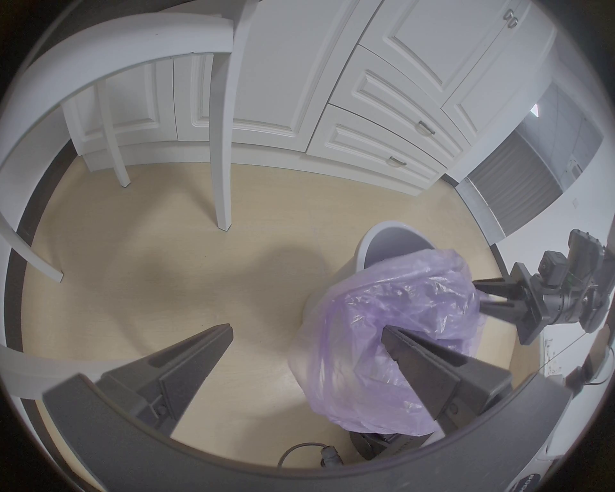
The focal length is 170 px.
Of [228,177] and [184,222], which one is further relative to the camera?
[184,222]

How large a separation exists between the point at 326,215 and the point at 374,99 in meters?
0.395

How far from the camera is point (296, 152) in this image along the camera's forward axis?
0.515 m

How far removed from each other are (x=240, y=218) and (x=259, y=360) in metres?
0.336

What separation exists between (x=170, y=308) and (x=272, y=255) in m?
0.254

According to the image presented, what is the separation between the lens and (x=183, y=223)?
349 mm

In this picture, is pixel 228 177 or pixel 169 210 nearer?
pixel 228 177

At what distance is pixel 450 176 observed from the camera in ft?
5.233

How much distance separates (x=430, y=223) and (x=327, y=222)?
2.359ft

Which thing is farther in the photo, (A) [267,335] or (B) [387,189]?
(B) [387,189]

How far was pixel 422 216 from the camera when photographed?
32.55 inches

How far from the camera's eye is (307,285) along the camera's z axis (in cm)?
39.1

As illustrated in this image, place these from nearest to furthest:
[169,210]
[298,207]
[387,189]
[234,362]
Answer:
1. [234,362]
2. [169,210]
3. [298,207]
4. [387,189]

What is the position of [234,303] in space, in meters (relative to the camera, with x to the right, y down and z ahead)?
(-0.150, 0.115, 0.314)

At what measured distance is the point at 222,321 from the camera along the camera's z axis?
28.9 centimetres

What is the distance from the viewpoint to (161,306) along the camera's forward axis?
0.829 feet

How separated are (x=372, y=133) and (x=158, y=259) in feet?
2.362

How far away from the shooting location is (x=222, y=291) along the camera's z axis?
1.039 feet

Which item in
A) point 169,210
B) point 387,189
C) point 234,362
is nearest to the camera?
point 234,362

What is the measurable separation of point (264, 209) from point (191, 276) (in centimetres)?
26.0

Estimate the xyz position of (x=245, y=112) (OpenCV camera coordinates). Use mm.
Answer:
(-165, -357, 352)

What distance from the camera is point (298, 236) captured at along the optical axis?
1.477 feet

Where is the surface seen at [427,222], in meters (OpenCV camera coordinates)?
(0.686, -0.142, 0.817)
